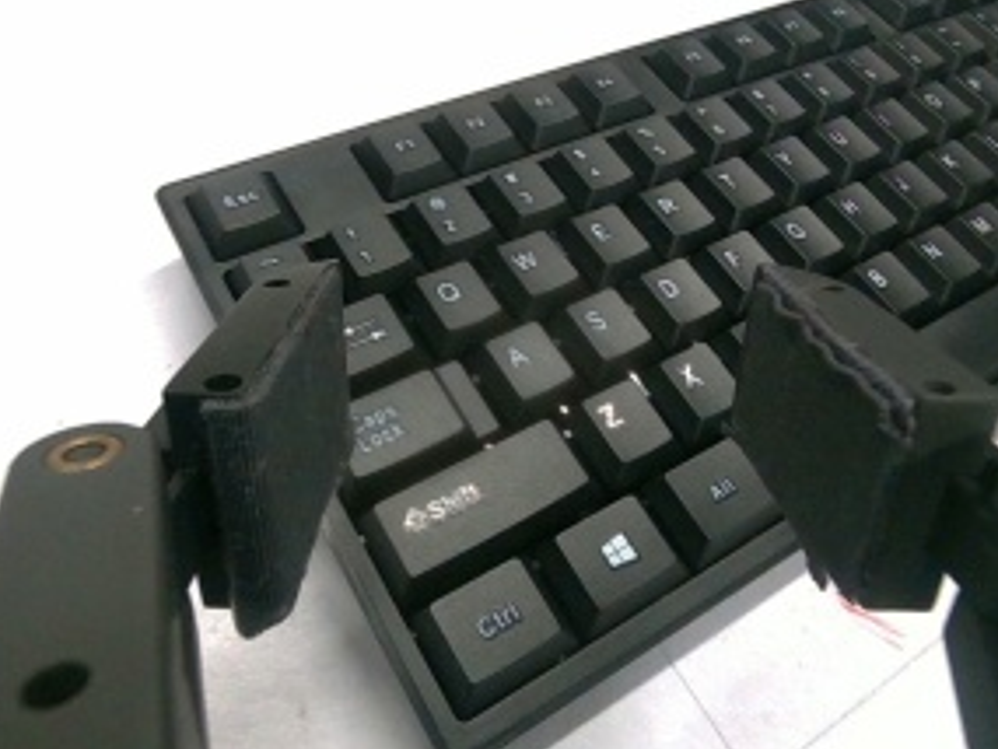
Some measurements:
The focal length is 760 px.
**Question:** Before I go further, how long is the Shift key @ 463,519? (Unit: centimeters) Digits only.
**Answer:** 3.8

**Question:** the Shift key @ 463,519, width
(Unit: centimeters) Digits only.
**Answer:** 1.8

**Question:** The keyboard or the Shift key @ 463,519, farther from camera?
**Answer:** keyboard

